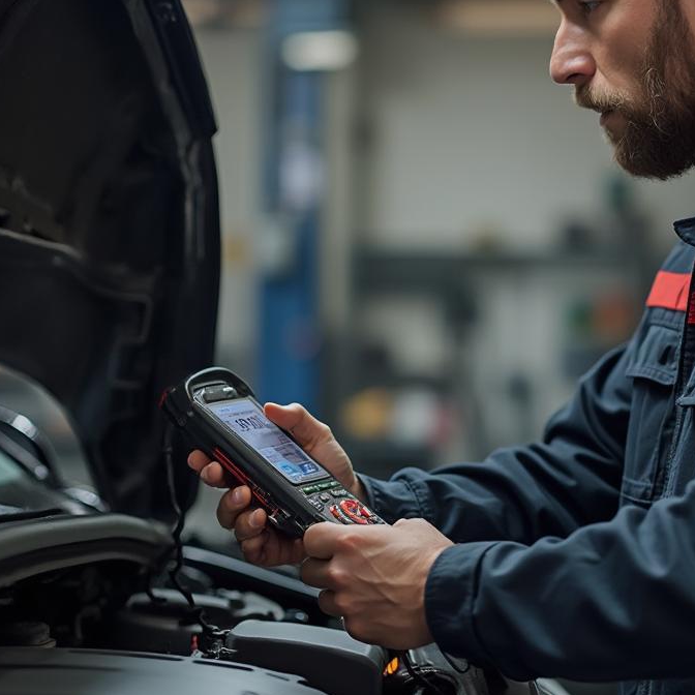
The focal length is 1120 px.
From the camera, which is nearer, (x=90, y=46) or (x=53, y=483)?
(x=90, y=46)

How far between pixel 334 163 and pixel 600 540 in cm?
599

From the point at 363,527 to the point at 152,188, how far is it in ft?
2.34

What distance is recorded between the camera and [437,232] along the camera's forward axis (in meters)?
7.15

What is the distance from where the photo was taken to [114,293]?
5.69 ft

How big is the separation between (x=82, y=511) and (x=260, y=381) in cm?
513

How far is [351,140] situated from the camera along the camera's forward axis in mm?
6963

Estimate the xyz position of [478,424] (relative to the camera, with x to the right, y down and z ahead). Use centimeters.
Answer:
(79, 46, 673)

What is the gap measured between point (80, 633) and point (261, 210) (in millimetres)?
5482

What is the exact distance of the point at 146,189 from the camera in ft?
5.42

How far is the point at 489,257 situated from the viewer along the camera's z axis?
6773mm

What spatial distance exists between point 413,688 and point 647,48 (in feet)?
2.58

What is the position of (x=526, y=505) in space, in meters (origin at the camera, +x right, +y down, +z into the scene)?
(0.25, 0.22, 1.53)

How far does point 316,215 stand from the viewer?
663 centimetres

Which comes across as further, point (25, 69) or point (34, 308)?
point (34, 308)

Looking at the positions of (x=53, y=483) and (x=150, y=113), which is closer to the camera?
(x=150, y=113)

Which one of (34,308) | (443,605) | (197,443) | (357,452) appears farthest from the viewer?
(357,452)

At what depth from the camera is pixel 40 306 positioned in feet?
5.46

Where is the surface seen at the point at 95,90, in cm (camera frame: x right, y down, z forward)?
(-33, -34, 148)

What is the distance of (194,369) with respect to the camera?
1.72 meters

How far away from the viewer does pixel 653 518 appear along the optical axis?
1.00 metres

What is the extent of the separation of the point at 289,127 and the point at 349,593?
5808mm

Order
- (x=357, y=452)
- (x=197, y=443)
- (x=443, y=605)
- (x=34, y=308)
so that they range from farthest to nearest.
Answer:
(x=357, y=452)
(x=34, y=308)
(x=197, y=443)
(x=443, y=605)
